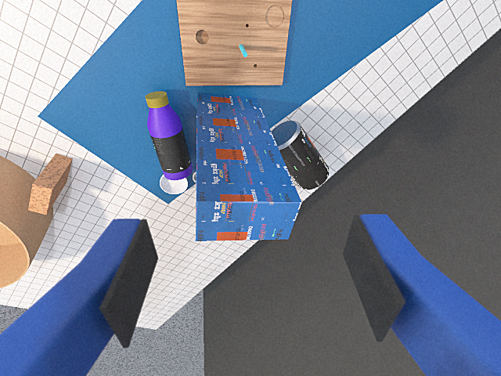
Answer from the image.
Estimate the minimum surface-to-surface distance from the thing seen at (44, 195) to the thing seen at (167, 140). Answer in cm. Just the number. 14
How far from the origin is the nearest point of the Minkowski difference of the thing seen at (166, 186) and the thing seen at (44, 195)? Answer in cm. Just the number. 14
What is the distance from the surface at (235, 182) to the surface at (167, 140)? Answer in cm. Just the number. 20
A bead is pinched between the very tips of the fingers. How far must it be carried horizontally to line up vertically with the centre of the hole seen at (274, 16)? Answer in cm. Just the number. 9
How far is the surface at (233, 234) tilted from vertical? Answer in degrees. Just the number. 90
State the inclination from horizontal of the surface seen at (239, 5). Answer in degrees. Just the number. 0
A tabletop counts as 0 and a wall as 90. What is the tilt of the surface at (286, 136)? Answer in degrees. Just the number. 89
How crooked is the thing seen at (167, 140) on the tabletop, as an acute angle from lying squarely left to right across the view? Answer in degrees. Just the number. 86
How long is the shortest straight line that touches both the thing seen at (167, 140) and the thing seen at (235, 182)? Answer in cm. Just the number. 2
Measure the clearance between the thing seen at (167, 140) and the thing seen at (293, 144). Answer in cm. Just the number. 13
